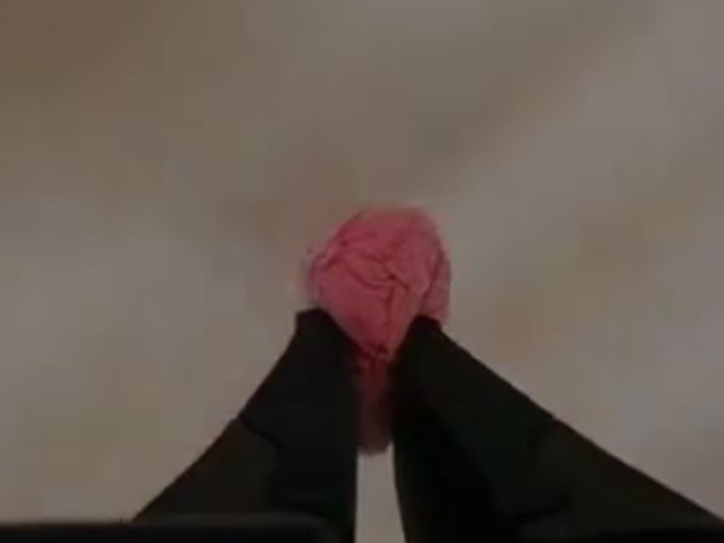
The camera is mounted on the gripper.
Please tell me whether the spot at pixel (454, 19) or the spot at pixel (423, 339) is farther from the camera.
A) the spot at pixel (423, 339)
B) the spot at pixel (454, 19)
B) the spot at pixel (454, 19)

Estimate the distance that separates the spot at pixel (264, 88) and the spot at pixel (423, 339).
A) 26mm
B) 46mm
B) 46mm

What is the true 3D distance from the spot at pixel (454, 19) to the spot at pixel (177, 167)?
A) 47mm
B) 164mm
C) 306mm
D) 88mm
A) 47mm

